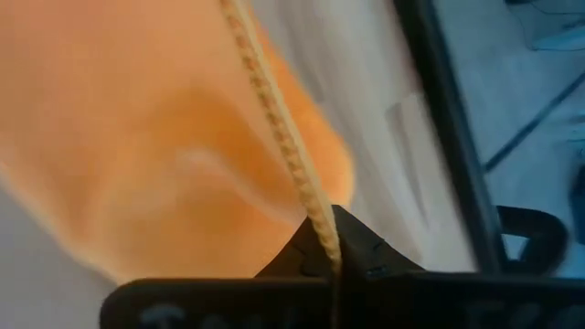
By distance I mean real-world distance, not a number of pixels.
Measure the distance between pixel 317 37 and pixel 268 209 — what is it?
112 mm

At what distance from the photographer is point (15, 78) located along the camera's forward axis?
0.371ft

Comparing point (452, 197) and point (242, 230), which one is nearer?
point (242, 230)

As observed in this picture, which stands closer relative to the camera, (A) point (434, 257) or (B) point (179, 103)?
(B) point (179, 103)

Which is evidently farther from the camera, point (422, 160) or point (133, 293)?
point (422, 160)

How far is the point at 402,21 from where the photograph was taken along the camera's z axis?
0.22 meters

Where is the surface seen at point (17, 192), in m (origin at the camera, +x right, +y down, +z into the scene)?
(-0.107, 0.010, 0.113)

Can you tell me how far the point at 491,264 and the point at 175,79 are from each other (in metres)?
0.30

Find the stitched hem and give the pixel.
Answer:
(292, 172)

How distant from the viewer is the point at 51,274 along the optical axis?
11.9 centimetres

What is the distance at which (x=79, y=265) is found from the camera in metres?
0.12

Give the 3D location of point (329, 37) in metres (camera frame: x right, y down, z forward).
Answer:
(0.023, -0.084, 0.190)

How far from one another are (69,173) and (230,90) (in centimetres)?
7.9

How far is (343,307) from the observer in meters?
0.08

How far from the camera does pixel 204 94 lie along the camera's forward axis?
0.476ft

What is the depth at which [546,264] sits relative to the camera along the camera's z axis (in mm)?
254

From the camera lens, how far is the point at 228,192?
0.15 m
